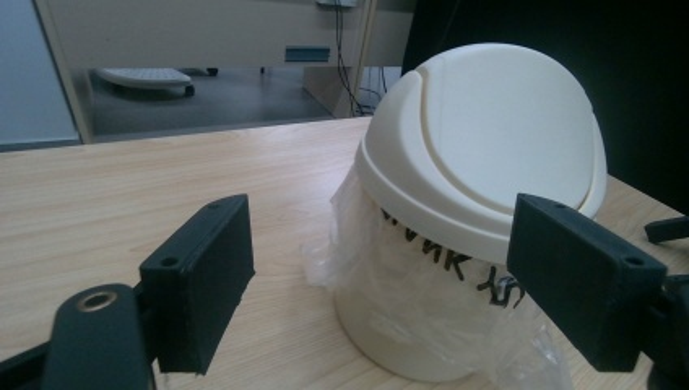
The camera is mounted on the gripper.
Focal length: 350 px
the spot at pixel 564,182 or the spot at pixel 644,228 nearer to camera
The spot at pixel 564,182

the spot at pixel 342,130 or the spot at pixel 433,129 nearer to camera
The spot at pixel 433,129

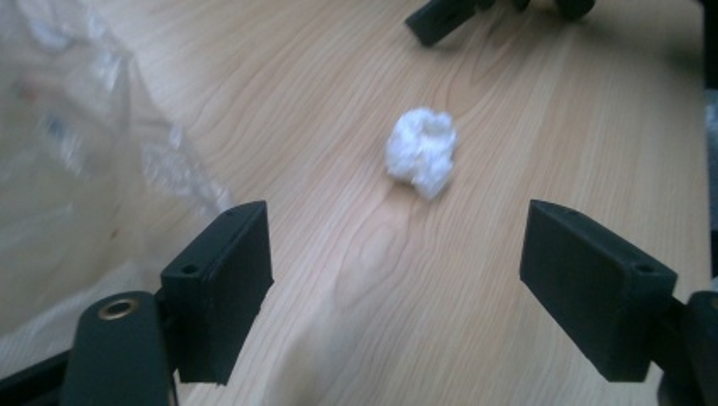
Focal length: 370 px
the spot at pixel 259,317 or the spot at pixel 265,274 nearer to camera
The spot at pixel 265,274

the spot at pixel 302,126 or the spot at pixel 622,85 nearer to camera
The spot at pixel 302,126

